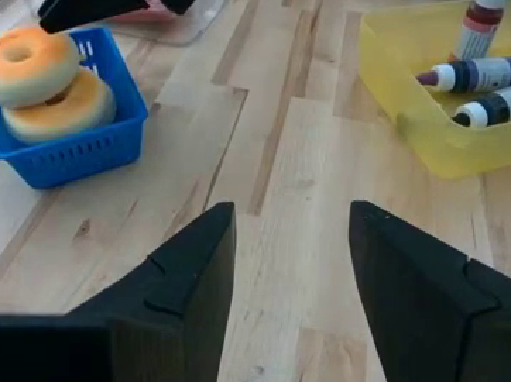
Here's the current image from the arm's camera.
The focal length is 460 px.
Compared with the fingertips, the top doughnut at 23,66 sits off to the side by 18.5 cm to the left.
Moving straight along its axis, the tool tip reaches the level of the top doughnut at 23,66 after 24.4 cm.
